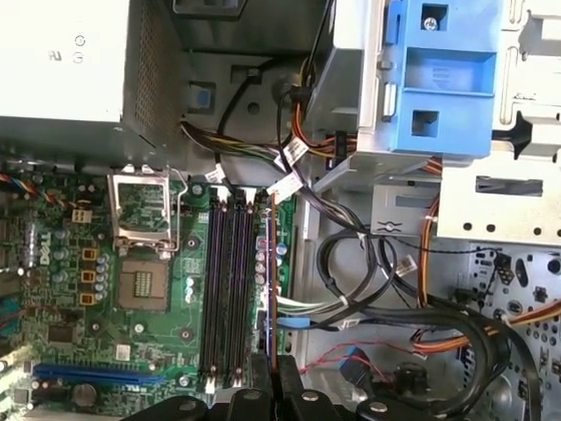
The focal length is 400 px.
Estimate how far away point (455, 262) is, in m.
0.327
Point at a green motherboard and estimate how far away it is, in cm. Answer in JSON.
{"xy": [100, 326], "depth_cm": 32.8}
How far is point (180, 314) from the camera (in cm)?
32.6
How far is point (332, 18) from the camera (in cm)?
18.5
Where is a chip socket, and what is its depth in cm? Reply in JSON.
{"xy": [142, 291], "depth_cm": 32.5}
